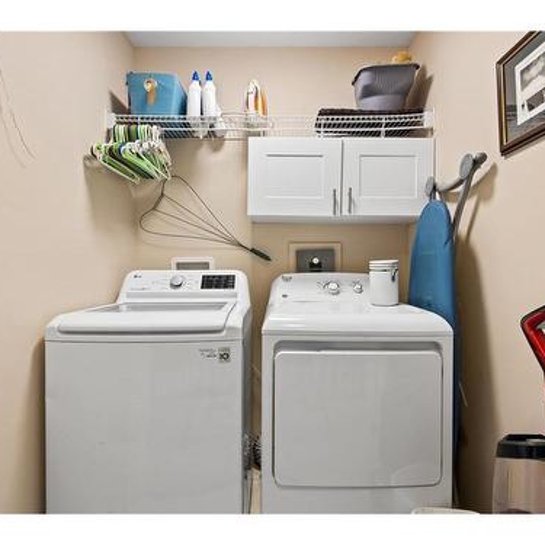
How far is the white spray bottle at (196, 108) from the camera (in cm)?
196.1
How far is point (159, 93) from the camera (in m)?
1.93
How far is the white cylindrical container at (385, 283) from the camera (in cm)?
166.6
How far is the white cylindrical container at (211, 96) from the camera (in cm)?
197.8
